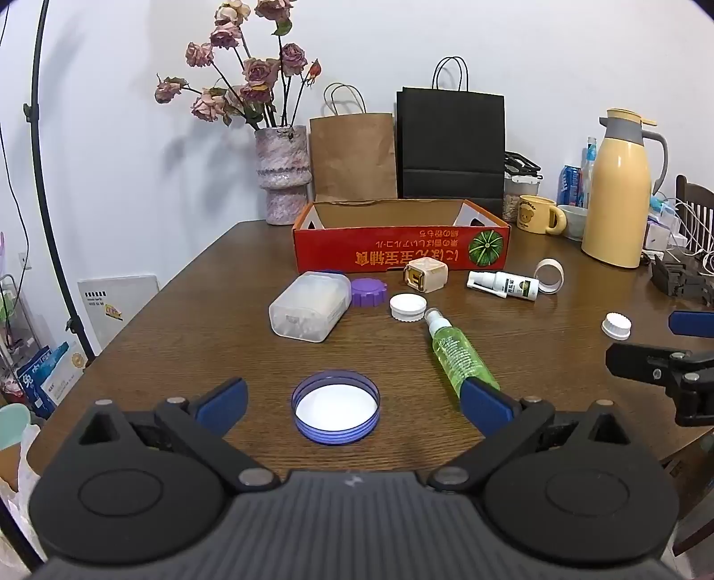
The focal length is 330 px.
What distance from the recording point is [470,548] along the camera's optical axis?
0.039 meters

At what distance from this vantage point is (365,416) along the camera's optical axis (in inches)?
9.51

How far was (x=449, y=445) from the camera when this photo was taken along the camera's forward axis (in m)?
0.220

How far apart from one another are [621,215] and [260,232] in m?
0.777

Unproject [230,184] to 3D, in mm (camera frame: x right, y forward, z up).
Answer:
(-350, 853, 320)

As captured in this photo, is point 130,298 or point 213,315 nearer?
point 213,315

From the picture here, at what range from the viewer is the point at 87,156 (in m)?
0.777

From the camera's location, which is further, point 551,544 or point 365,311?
point 365,311

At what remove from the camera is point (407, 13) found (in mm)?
630

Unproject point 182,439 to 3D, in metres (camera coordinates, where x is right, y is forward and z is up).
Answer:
(-0.042, 0.069, -0.035)

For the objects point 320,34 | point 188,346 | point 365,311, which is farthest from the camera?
point 320,34

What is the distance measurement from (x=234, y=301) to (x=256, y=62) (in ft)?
1.606

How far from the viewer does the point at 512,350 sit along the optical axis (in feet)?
1.033

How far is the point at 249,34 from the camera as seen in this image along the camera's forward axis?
0.654 metres

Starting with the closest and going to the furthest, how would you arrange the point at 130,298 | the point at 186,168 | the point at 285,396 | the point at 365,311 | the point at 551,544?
the point at 551,544 → the point at 285,396 → the point at 365,311 → the point at 186,168 → the point at 130,298

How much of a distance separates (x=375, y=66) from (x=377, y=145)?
23.1 centimetres

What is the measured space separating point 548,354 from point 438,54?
797 millimetres

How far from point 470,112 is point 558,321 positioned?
0.556 m

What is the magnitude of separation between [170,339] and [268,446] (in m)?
0.213

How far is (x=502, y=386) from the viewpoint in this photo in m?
0.270

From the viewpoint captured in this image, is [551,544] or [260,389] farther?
[260,389]

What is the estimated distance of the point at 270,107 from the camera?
636mm

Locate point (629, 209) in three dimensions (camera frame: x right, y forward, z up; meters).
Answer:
(0.525, 0.458, 0.170)
